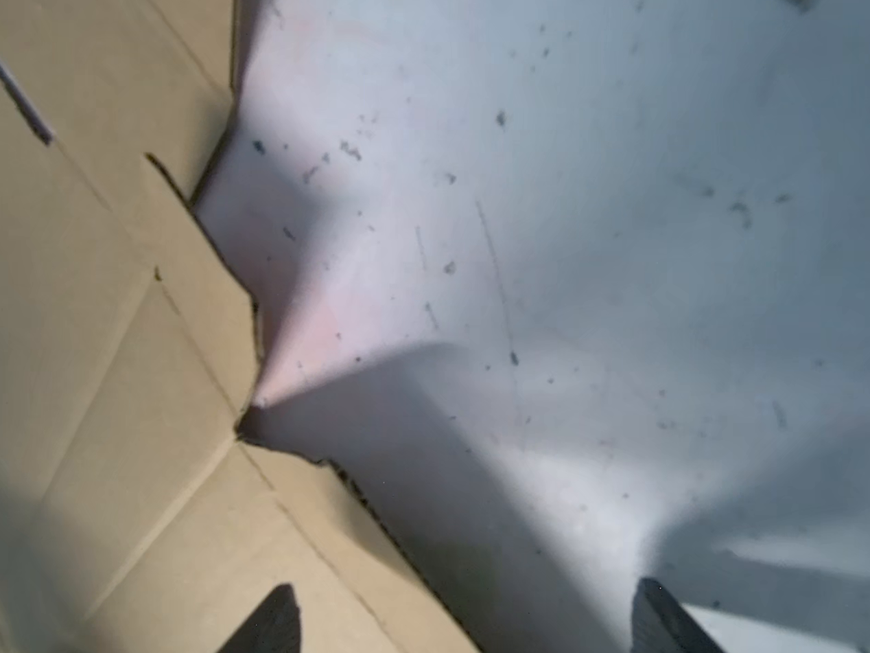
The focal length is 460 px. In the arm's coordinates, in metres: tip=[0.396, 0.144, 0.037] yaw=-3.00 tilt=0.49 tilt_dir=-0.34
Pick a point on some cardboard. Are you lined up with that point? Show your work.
Cardboard: pixel (2, 268)
Going straight down, the gripper lands at: (492, 540)
Error right in the image: about -0.194 m
Error up in the image: about 0.055 m
Image right, in the arm's axes = (cos(yaw), sin(yaw)) = (cos(-3.00), sin(-3.00)) = (-0.990, -0.141)
Image up, in the arm's axes = (-sin(yaw), cos(yaw)) = (0.141, -0.990)
Move = error right * image right + error up * image up = -0.194 * (-0.990, -0.141) + 0.055 * (0.141, -0.990) = (0.200, -0.027) m
New position = tip + move = (0.396, 0.144) + (0.200, -0.027) = (0.596, 0.117) m
Length of the move = sqrt(0.200^2 + (-0.027)^2) = 0.202 m
Lined up (within 0.02 m)? 0.202 >= 0.02, so no
